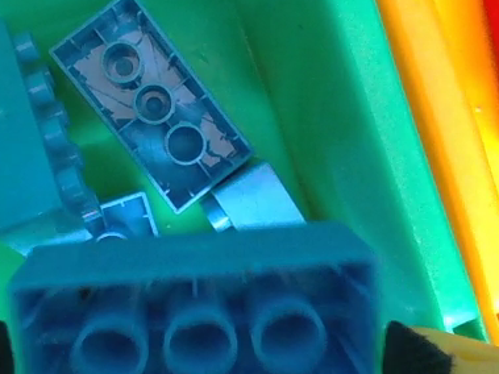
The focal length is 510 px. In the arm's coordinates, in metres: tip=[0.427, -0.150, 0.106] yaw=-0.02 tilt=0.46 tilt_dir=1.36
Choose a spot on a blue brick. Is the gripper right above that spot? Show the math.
Blue brick: at (191, 343)
Spot straight below the gripper: (197, 352)
Gap right in the picture ≈ -0.001 m
Gap up in the picture ≈ 0.000 m
Picture right, in the arm's axes = (cos(yaw), sin(yaw)) = (cos(-0.02), sin(-0.02)) = (1.000, -0.020)
Picture up, in the arm's axes = (-sin(yaw), cos(yaw)) = (0.020, 1.000)
Move = gap right × picture right + gap up × picture up = -0.001 × (1.000, -0.020) + 0.000 × (0.020, 1.000) = (-0.001, 0.000) m
Target = tip + move = (0.427, -0.150) + (-0.001, 0.000) = (0.426, -0.150) m
Distance to move = √((-0.001)² + 0.000²) = 0.001 m
Lined up (within 0.02 m)? 0.001 < 0.02, so yes
